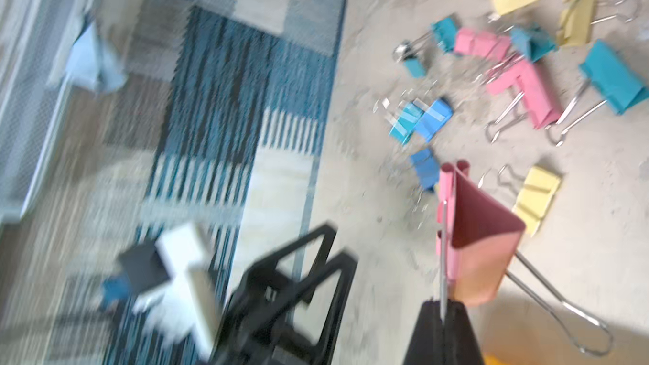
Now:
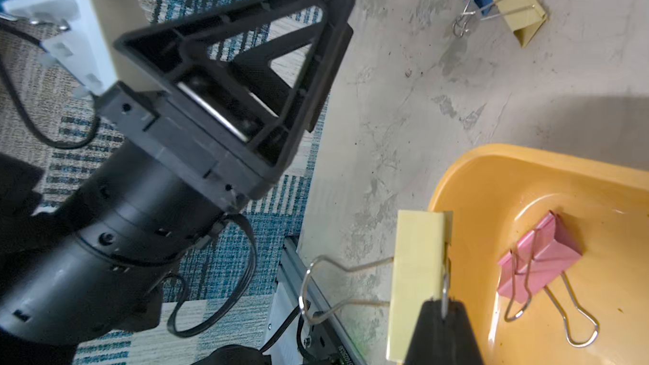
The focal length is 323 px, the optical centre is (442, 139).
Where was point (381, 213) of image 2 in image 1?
[364, 342]
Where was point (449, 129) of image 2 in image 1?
[414, 280]
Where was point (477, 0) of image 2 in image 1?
[427, 187]
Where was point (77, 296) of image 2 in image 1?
moved
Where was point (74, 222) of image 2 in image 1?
moved
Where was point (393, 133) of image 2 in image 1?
[370, 269]
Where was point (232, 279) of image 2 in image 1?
out of view
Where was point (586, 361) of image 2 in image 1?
out of view
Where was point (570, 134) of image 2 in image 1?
[494, 310]
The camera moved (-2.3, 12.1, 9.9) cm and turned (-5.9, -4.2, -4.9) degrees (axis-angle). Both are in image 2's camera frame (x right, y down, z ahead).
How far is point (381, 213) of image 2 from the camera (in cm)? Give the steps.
Same point in image 1: (364, 342)
Lens distortion: small, but non-square pixels can throw off triangulation
Estimated depth ≈ 36.0 cm
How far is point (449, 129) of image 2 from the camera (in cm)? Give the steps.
Same point in image 1: (414, 280)
Lens distortion: small, but non-square pixels can throw off triangulation
Estimated depth ≈ 29.3 cm
